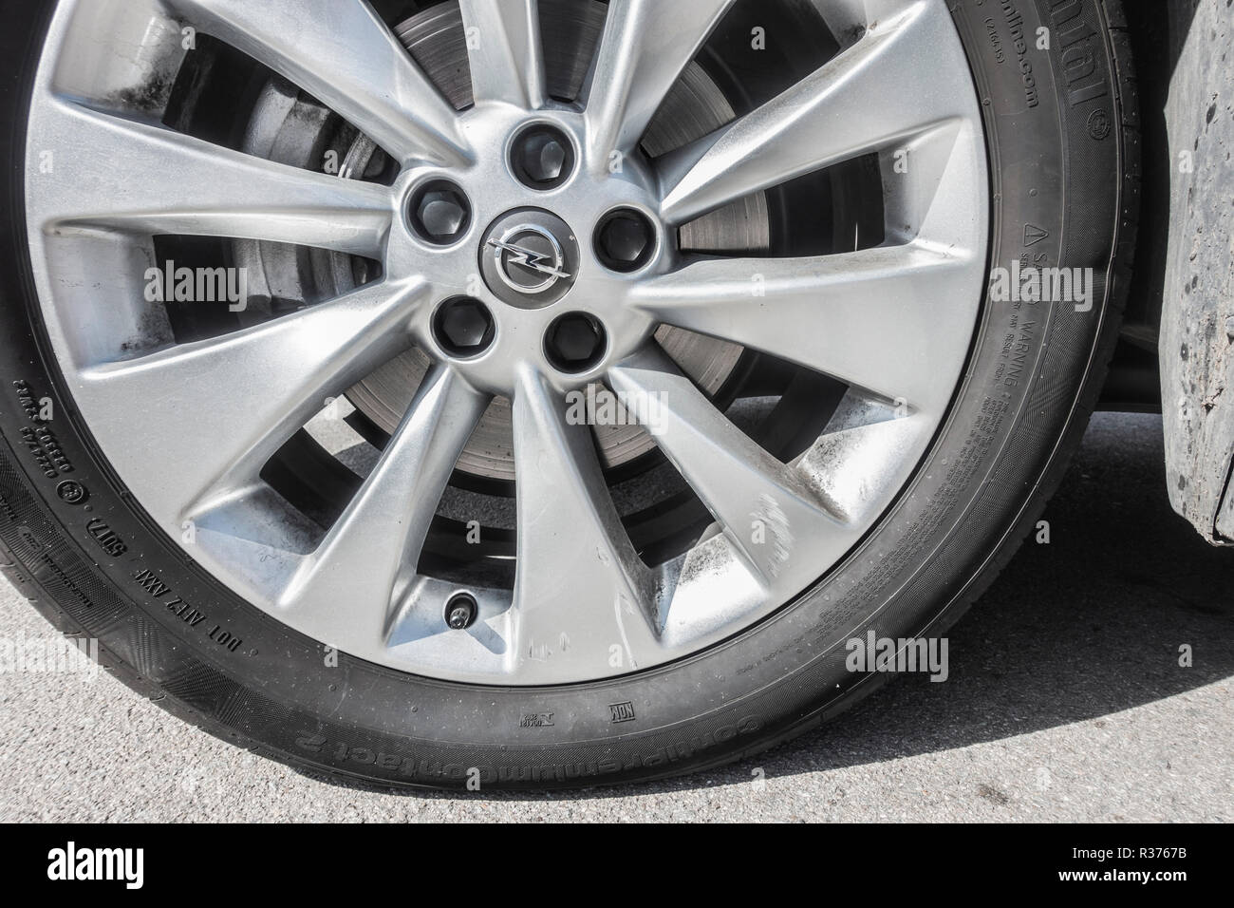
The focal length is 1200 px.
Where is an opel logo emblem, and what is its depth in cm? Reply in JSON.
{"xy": [530, 258], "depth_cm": 69.1}
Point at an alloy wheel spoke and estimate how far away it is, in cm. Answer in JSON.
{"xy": [200, 188], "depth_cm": 70.1}
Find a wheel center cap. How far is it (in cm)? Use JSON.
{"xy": [530, 257], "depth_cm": 69.1}
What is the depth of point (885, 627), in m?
0.742
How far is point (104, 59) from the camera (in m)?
0.694
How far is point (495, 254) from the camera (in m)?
0.696
